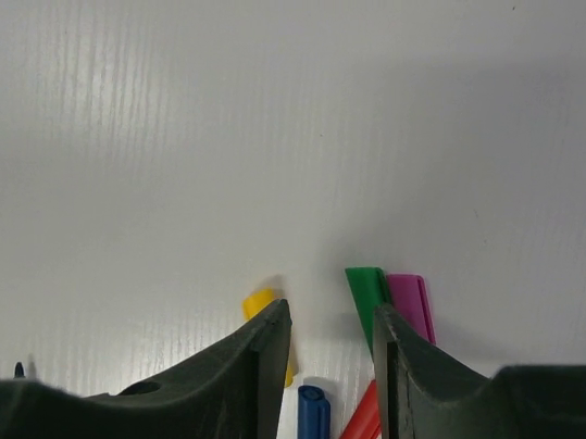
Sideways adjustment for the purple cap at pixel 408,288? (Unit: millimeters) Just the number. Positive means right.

27

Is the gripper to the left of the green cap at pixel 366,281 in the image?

yep

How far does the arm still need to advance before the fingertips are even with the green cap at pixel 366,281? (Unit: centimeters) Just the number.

1.7

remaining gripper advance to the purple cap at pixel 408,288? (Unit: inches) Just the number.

0.6

